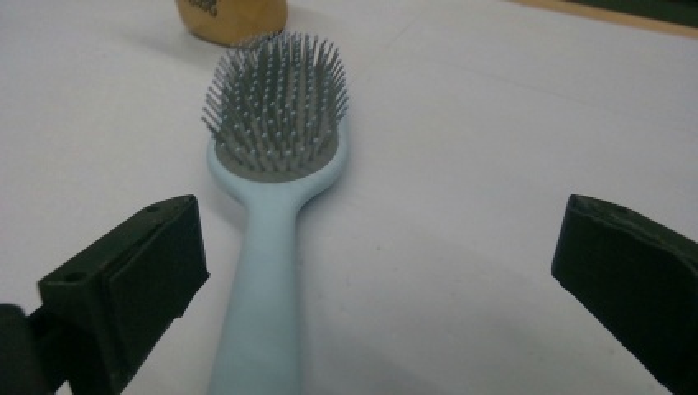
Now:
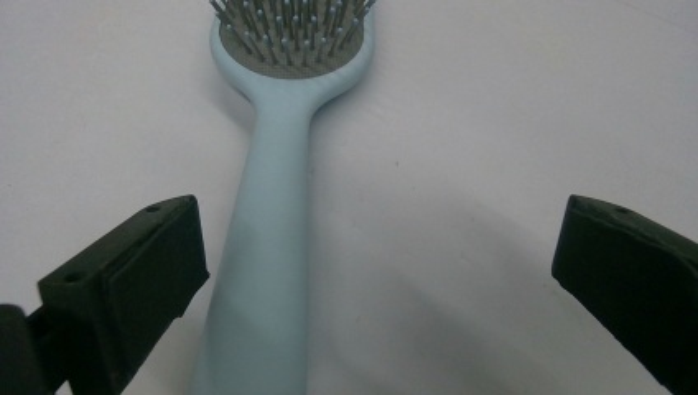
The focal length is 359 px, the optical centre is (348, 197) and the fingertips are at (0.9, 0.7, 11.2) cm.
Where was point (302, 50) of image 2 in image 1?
[285, 158]
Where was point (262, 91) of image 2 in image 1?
[252, 195]
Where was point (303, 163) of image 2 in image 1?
[291, 256]
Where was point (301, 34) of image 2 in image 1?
[284, 145]
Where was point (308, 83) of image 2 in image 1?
[293, 184]
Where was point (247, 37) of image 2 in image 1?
[238, 152]
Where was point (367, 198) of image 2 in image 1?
[353, 282]
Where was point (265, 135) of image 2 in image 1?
[256, 230]
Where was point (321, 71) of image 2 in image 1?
[304, 174]
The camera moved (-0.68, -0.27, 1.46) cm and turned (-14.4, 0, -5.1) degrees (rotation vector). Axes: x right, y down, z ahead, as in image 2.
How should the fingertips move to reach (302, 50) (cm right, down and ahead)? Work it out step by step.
Same point in image 1: (285, 158)
Lens distortion: small, but the point shifts too little to triangulate reliably
Depth ≈ 13.8 cm
Right of the camera = (x - centre x) · depth / focal length = (302 - 348) · 13.8 / 359 = -1.8 cm
Down from the camera = (y - centre y) · depth / focal length = (50 - 197) · 13.8 / 359 = -5.7 cm
From the fingertips = (right, down, depth) - fingertips = (-1.8, -5.7, 13.8) - (0.9, 0.7, 11.2) = (-2.7, -6.4, 2.6) cm
Between the fingers? no
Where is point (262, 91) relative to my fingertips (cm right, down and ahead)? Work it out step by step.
Same point in image 1: (252, 195)
Lens distortion: small
Corrected for the turn = (252, 195) rotated by (14.4, 0, 5.1) degrees = (253, 94)
Shift in x = 253 - 262 = -9 px, too small to triangulate
Depth ≈ 13.7 cm
Right of the camera = (x - centre x) · depth / focal length = (262 - 348) · 13.7 / 359 = -3.3 cm
Down from the camera = (y - centre y) · depth / focal length = (91 - 197) · 13.7 / 359 = -4.0 cm
From the fingertips = (right, down, depth) - fingertips = (-3.3, -4.0, 13.7) - (0.9, 0.7, 11.2) = (-4.2, -4.7, 2.5) cm
Between the fingers? no
